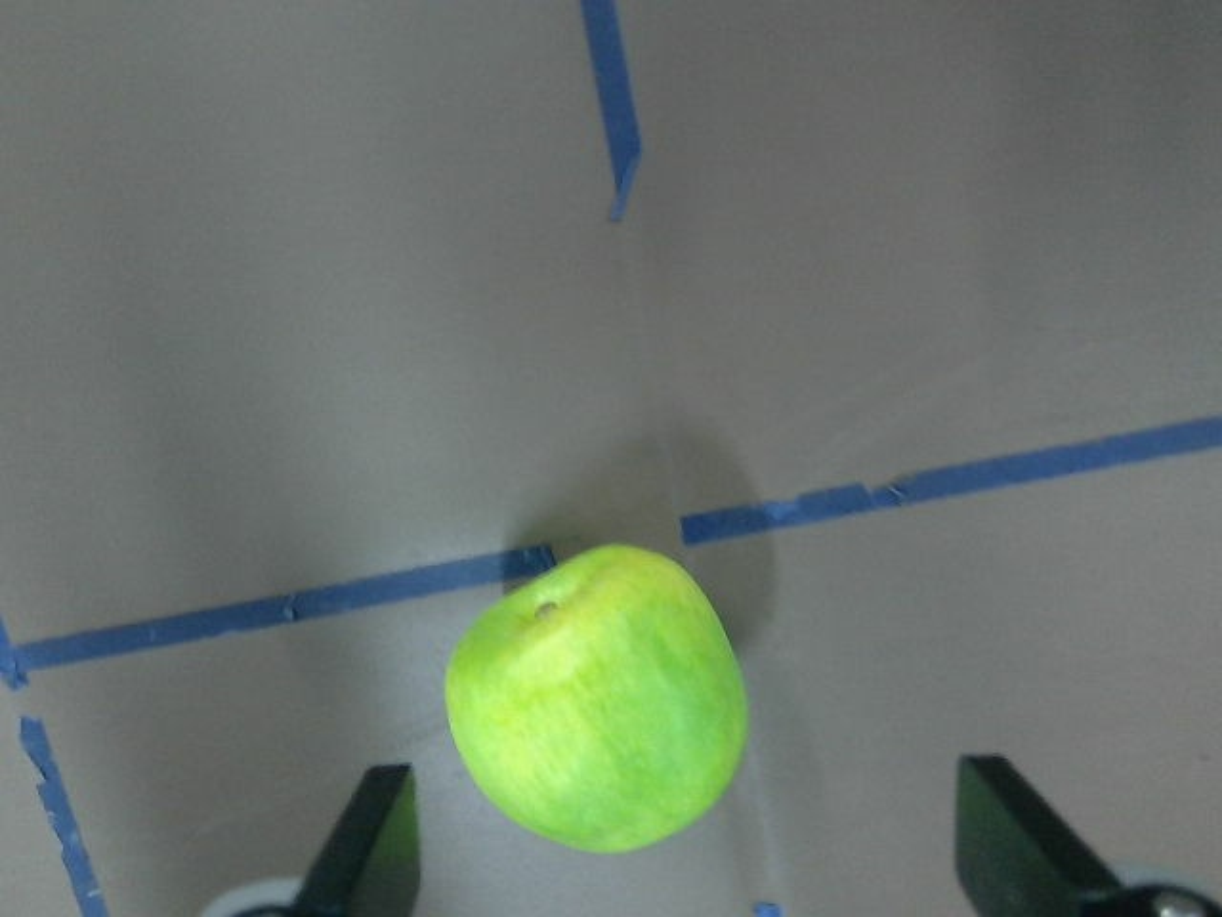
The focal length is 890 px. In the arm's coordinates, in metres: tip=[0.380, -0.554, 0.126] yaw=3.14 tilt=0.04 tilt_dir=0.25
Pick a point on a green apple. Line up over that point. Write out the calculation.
Green apple: pixel (596, 698)
Going straight down, the gripper lands at: (672, 640)
Error right in the image ~ -0.021 m
Error up in the image ~ -0.014 m
Image right, in the arm's axes = (cos(yaw), sin(yaw)) = (cos(3.14), sin(3.14)) = (-1.000, 0.002)
Image up, in the arm's axes = (-sin(yaw), cos(yaw)) = (-0.002, -1.000)
Move = error right * image right + error up * image up = -0.021 * (-1.000, 0.002) + (-0.014) * (-0.002, -1.000) = (0.021, 0.014) m
Target = tip + move = (0.380, -0.554) + (0.021, 0.014) = (0.401, -0.540) m
Length of the move = sqrt(0.021**2 + 0.014**2) = 0.025 m
Lined up already (within 0.02 m)? 0.025 >= 0.02, so no
